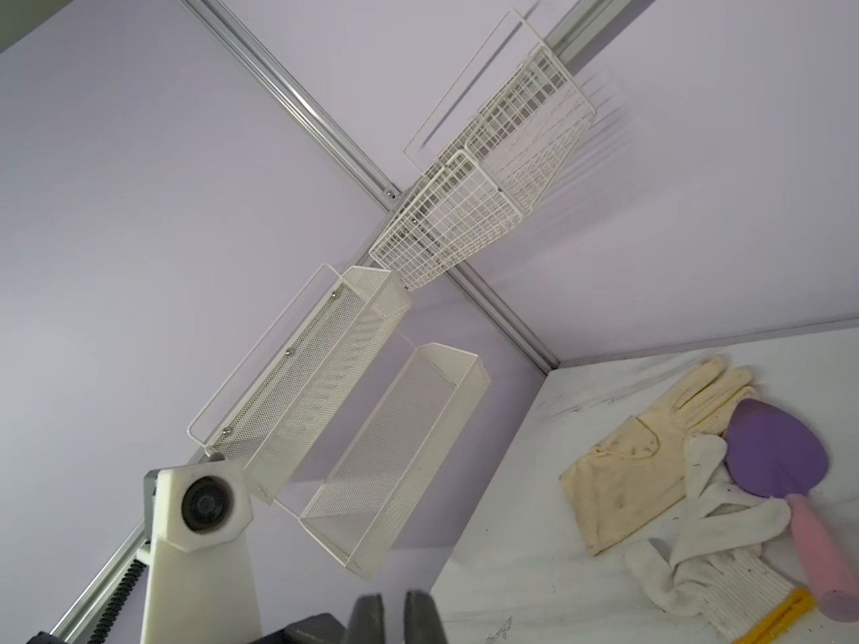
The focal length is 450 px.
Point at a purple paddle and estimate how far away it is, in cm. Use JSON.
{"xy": [777, 460], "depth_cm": 41.7}
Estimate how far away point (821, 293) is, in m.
0.47
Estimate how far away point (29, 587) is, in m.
0.57
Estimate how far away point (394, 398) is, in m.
0.74
